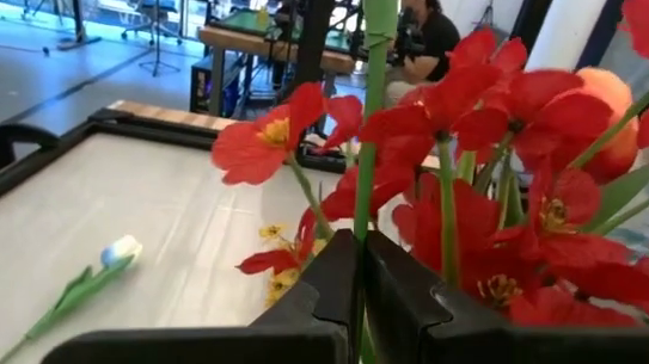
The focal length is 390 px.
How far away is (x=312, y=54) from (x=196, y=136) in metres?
0.291

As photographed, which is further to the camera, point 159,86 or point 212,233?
point 159,86

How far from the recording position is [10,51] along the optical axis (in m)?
3.525

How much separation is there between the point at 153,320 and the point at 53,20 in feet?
17.013

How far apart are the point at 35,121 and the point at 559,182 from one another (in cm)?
311.5

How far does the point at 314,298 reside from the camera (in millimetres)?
67

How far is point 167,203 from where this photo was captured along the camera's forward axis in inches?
22.81

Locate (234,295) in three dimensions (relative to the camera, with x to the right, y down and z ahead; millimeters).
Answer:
(-104, 132, 448)

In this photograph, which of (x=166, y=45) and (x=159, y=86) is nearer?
(x=159, y=86)

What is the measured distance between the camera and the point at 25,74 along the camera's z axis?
3.135 m

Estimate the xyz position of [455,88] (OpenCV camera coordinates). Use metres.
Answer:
(0.040, -0.028, 0.117)

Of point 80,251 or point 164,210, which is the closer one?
point 80,251

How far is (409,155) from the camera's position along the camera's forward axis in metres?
0.117

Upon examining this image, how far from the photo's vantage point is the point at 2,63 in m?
3.241

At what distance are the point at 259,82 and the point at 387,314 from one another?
3.176 metres

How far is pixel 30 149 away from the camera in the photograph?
24.10 inches

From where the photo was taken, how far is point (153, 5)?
4.225 meters

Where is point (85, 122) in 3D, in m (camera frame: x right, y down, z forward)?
(-0.452, -0.113, 0.727)

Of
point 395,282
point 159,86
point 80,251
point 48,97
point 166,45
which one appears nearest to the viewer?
point 395,282

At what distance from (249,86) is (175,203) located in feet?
8.208

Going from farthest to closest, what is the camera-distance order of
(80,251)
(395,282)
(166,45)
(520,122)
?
1. (166,45)
2. (80,251)
3. (520,122)
4. (395,282)

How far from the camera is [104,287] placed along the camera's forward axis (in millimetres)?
419

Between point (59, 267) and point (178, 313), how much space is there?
0.150 metres
